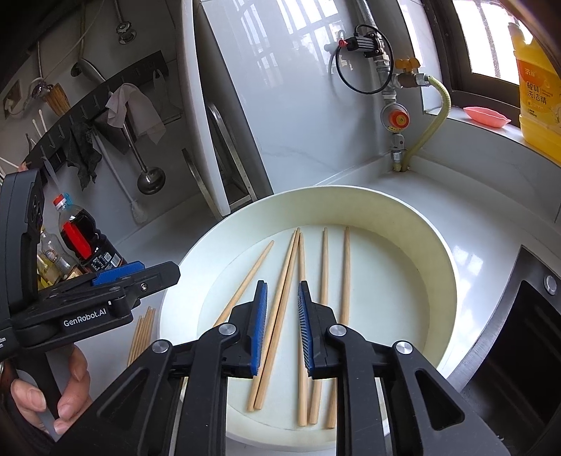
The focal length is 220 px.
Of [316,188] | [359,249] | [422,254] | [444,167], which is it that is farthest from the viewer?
[444,167]

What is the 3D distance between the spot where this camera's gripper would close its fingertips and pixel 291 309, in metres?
0.10

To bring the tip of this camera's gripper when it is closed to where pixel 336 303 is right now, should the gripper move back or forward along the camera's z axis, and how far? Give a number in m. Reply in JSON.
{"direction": "forward", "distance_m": 0.081}

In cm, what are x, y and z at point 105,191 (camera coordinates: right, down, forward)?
(-45.4, -12.4, 41.0)

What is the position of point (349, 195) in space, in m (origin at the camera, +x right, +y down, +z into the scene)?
(0.087, -0.057, 0.266)

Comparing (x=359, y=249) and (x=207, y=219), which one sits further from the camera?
(x=207, y=219)

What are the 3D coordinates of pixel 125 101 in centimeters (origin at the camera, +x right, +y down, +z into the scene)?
(-31.9, -28.2, 28.5)

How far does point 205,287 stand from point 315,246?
155mm

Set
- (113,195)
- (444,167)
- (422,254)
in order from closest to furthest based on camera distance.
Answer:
(422,254), (444,167), (113,195)

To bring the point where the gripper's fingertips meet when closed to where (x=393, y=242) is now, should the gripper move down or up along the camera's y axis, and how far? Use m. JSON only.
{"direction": "up", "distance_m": 0.032}

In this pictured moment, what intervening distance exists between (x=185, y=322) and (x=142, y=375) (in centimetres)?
18.3

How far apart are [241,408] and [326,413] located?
0.08 meters

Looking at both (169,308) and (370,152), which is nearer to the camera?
(169,308)

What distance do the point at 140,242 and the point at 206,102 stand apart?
0.43 meters

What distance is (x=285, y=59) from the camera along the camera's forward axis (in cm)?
23.9

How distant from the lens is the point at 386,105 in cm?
30.9

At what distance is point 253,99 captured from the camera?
0.840 feet

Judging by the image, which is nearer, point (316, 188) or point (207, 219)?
point (316, 188)

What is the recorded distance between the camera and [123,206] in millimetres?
455

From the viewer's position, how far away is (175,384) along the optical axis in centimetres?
5.9

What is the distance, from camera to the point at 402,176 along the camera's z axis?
0.39 metres

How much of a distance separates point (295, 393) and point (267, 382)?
0.03 meters

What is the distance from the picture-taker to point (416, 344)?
0.488ft

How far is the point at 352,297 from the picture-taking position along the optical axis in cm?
21.0

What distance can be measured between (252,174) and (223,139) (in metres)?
0.08

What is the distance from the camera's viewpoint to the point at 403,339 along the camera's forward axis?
0.520 ft

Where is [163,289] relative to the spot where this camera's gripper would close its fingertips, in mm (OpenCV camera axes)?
(-88, 0, 10)
